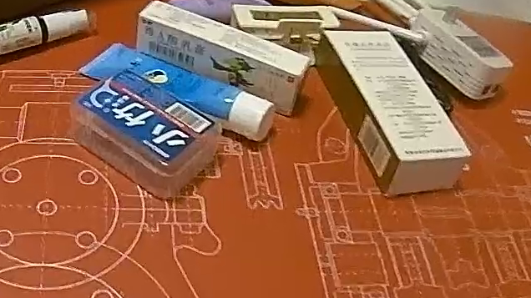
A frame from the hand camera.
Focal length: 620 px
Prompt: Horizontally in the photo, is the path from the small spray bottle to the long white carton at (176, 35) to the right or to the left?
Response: right

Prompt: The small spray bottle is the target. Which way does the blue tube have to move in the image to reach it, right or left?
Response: left

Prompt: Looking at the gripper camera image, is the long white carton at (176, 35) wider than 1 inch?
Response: yes

